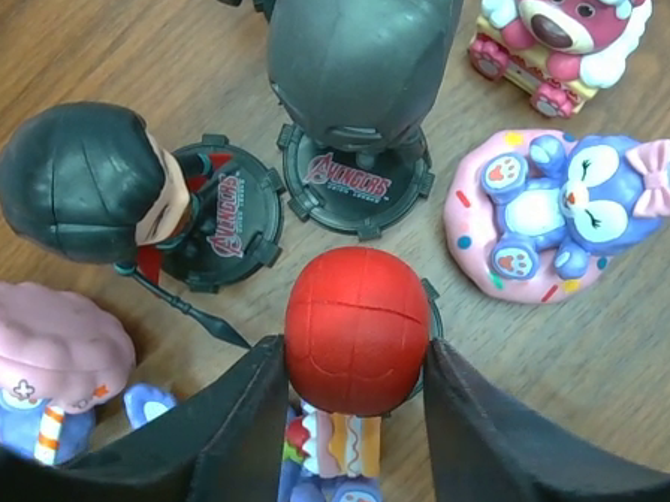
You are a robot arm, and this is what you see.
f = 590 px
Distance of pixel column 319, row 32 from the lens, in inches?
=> About 5.1 in
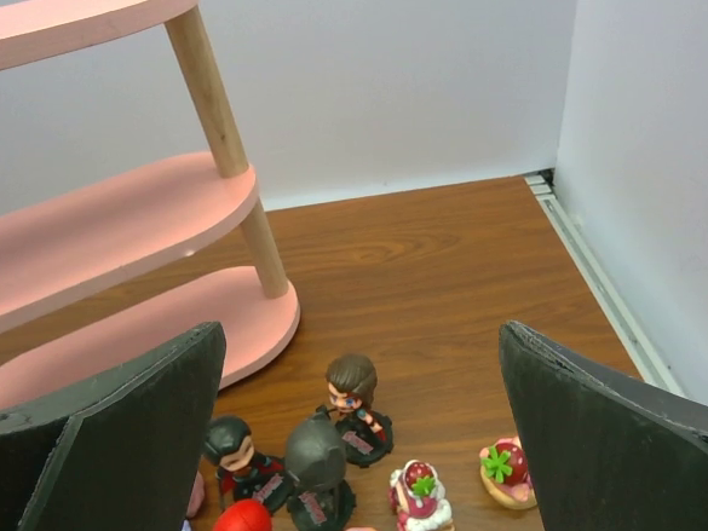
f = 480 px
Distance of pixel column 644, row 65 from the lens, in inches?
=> About 18.8 in
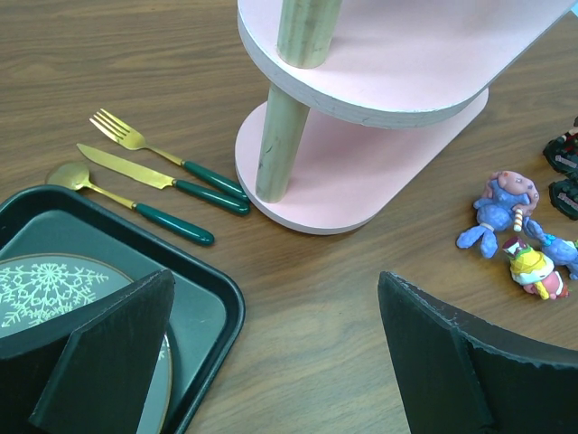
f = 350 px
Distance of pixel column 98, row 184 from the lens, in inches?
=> About 14.0 in
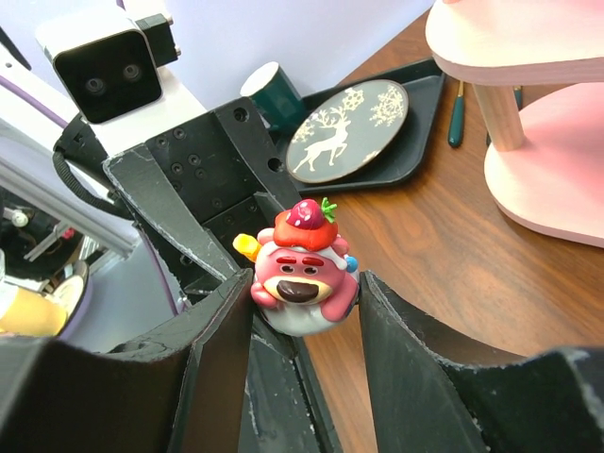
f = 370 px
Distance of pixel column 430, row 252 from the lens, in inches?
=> About 15.4 in
